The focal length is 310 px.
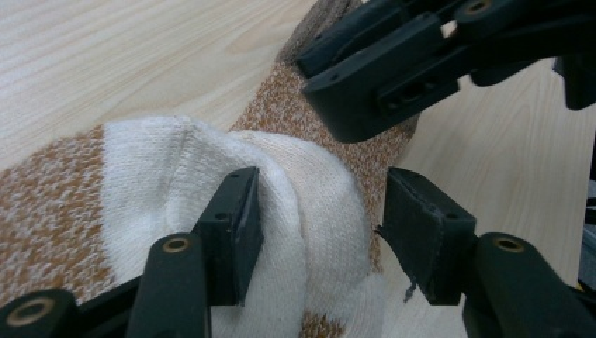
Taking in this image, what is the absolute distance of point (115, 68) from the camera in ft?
0.541

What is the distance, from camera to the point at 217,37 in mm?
197

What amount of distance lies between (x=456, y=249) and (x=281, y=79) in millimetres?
133

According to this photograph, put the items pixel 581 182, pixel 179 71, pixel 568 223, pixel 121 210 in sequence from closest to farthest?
pixel 121 210, pixel 179 71, pixel 568 223, pixel 581 182

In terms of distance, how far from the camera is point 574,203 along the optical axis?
217 millimetres

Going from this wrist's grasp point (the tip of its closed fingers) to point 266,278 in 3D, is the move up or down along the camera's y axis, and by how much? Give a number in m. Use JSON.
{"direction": "down", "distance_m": 0.025}

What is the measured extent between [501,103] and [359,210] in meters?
0.217

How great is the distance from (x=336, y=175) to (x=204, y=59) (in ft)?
0.395

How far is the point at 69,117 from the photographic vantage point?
145 millimetres

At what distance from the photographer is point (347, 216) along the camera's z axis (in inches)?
4.50

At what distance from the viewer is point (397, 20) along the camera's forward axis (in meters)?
0.105

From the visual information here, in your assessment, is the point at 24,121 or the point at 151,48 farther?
the point at 151,48

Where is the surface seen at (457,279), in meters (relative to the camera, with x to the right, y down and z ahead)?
(0.038, 0.026, 0.071)

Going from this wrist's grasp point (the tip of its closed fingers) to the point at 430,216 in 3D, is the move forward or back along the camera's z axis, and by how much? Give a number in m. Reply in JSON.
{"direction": "back", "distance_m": 0.041}

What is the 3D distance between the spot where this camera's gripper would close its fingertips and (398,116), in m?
0.039

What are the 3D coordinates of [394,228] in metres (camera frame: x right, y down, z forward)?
(0.030, 0.018, 0.093)

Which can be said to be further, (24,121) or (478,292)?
(24,121)

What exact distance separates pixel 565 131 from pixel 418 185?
0.869 ft

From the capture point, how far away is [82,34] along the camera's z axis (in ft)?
0.556

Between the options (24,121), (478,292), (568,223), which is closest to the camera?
(478,292)

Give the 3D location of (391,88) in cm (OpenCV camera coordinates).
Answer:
(2.6, -2.2, 8.2)

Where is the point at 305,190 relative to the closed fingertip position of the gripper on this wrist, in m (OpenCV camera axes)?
(-0.007, 0.002, 0.010)

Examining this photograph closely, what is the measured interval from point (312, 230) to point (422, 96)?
6.1cm

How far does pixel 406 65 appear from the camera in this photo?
81mm

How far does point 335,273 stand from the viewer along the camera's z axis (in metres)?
0.114

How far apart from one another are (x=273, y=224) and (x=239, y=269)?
1.00 inches

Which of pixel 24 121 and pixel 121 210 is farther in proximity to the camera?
pixel 24 121
